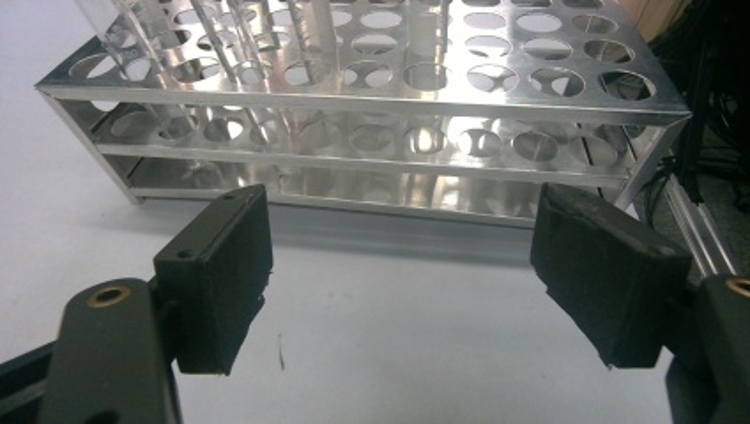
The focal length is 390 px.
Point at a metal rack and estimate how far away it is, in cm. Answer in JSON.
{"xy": [469, 99], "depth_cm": 13.4}
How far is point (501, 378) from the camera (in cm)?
14.3
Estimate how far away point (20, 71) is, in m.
0.305
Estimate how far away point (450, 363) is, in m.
0.148
